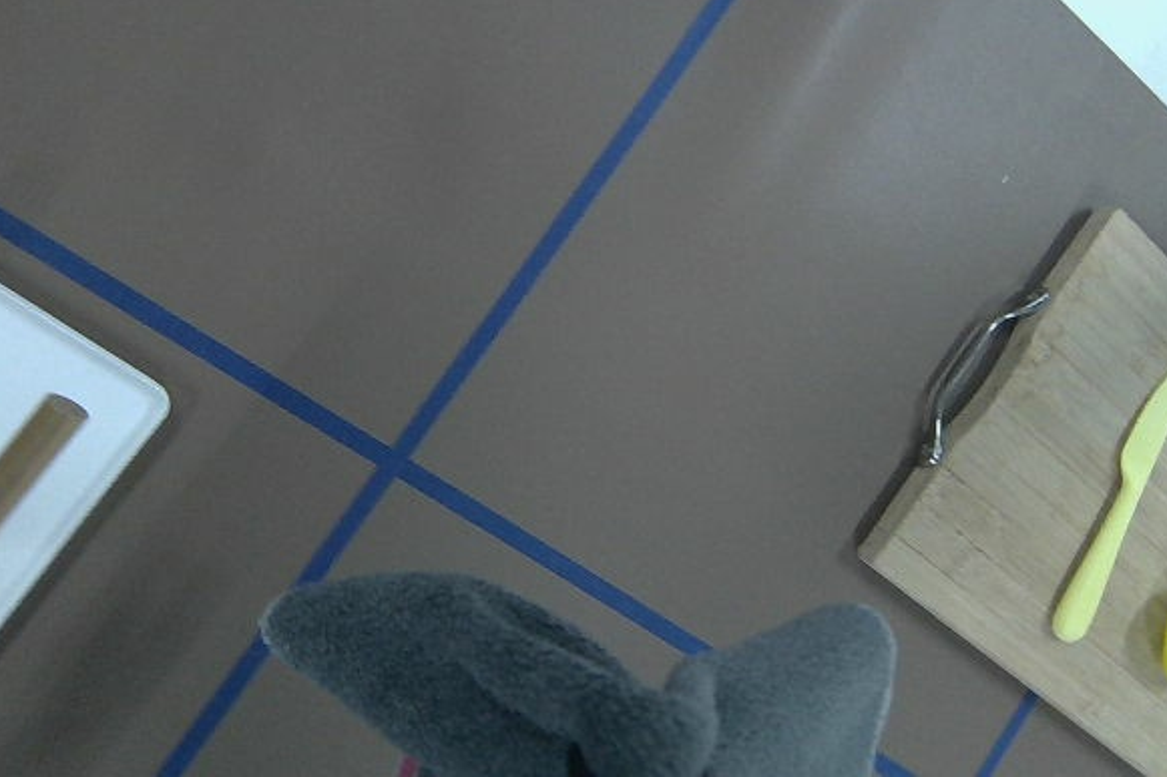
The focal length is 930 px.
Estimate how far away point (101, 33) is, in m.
0.385
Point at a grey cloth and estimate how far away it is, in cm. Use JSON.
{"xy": [477, 681], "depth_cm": 12.5}
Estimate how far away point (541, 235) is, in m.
0.442
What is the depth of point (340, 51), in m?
0.410
